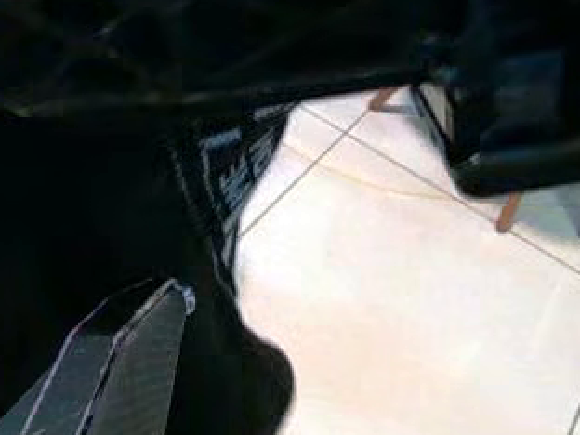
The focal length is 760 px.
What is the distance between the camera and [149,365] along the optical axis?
0.302 feet

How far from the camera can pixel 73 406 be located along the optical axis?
0.258 ft

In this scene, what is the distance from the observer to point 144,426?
0.09 m

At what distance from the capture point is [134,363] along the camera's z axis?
0.286 ft

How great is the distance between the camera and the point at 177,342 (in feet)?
0.34

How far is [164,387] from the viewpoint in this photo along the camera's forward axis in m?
0.10

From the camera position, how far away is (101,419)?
0.08m
